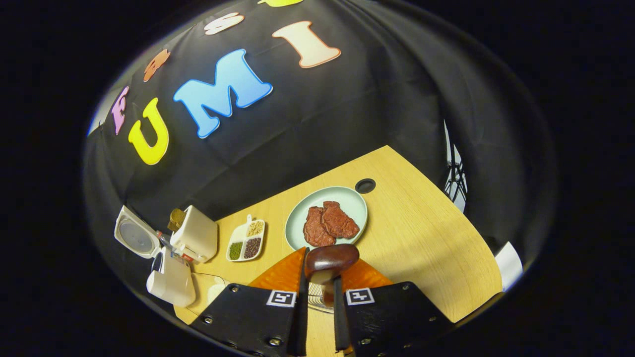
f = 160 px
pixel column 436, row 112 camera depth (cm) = 40
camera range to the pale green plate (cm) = 36
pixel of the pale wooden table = column 421, row 232
